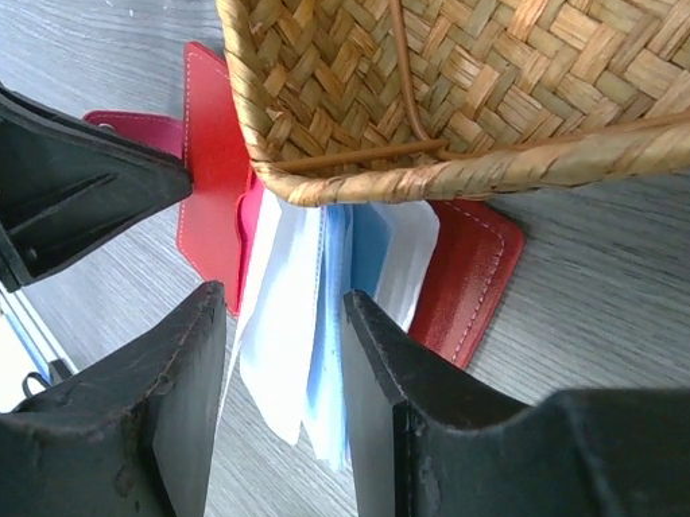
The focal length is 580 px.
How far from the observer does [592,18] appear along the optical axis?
0.411 feet

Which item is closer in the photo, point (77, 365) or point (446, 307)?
point (446, 307)

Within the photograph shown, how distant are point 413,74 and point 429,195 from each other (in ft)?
0.256

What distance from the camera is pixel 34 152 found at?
203mm

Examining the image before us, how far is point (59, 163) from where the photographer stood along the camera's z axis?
21.0 centimetres

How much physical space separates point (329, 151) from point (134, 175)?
0.411ft

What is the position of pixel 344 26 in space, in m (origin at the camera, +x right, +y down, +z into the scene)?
(0.000, -0.060, 0.148)

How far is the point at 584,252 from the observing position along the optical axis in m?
0.140

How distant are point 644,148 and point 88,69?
1.109 feet

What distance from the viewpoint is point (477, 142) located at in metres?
0.150

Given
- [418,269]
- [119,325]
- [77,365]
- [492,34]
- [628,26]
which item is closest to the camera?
[628,26]

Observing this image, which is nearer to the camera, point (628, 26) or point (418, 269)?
point (628, 26)

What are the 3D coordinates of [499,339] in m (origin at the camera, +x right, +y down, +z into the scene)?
(0.041, 0.022, 0.163)

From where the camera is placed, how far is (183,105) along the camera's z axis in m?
0.248

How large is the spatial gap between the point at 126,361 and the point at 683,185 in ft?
0.367

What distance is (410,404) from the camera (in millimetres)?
76

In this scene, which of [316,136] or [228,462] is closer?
[316,136]

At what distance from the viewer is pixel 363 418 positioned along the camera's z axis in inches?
4.01

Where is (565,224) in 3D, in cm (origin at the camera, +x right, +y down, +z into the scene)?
(5.1, -0.8, 14.2)

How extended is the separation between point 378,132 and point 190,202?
13.5 cm

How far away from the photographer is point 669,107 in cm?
11.7

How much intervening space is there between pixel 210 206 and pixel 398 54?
0.121 metres

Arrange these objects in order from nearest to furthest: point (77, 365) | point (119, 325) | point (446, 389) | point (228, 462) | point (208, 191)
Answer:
point (446, 389) → point (208, 191) → point (228, 462) → point (119, 325) → point (77, 365)
